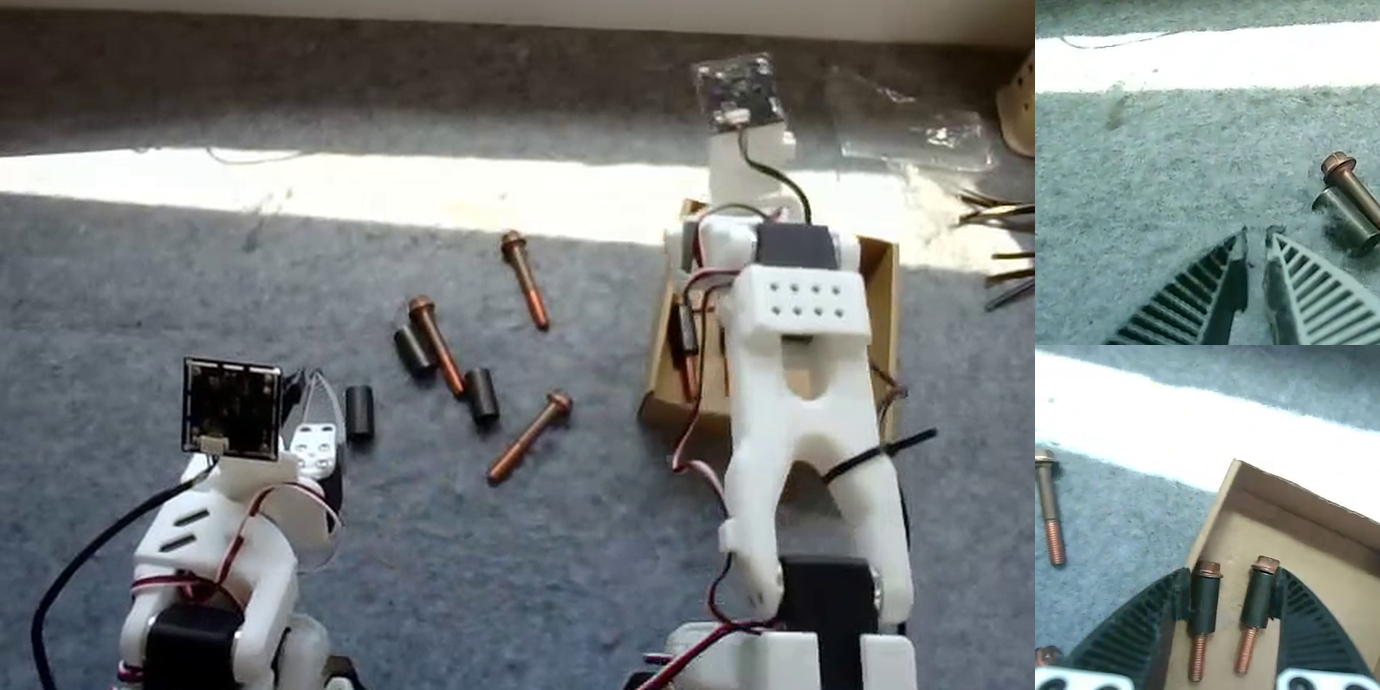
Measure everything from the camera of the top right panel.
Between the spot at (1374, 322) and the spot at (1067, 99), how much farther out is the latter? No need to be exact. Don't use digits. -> Nine inches.
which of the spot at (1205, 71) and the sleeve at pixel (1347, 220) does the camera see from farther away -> The spot at (1205, 71).
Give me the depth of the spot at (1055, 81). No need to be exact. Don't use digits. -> Thirteen inches.
